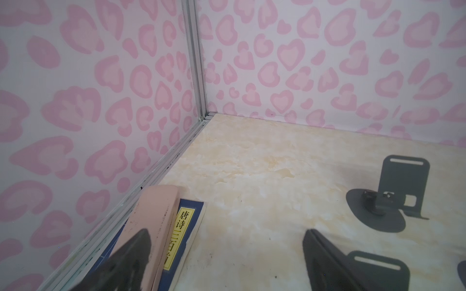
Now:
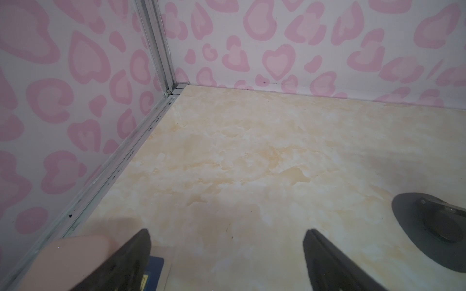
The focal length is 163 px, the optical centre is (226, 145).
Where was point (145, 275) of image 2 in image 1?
[193, 208]
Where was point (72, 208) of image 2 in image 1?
[141, 184]
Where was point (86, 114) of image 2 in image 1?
[156, 127]
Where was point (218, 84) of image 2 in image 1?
[238, 113]
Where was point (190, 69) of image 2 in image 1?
[219, 103]
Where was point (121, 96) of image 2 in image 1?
[174, 118]
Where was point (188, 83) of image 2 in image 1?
[217, 112]
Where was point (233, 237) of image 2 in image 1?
[241, 201]
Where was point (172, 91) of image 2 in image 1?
[204, 117]
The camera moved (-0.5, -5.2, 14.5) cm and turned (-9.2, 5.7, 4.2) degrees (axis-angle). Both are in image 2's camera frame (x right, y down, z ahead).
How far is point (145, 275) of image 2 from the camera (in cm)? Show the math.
Match in image 1: (193, 208)
Lens distortion: small, but non-square pixels can throw off triangulation
Depth by eye ≈ 15.6 cm
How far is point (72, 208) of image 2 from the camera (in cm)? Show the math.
Match in image 1: (141, 184)
Lens distortion: small
Without the rotation = (141, 184) rotated by (9.2, -5.7, -4.2) degrees = (124, 165)
Parallax in x = 124 − 72 = 52 px
Pixels from centre = 124 − 226 = -102 px
Depth = (focal length × move right − pixels from centre × move ahead) ÷ parallax = (163 × (-0.5) − (-102) × 14.5) ÷ 52 = (-81.5 − (-1479)) ÷ 52 = 1397.5 ÷ 52 = 26.9 cm
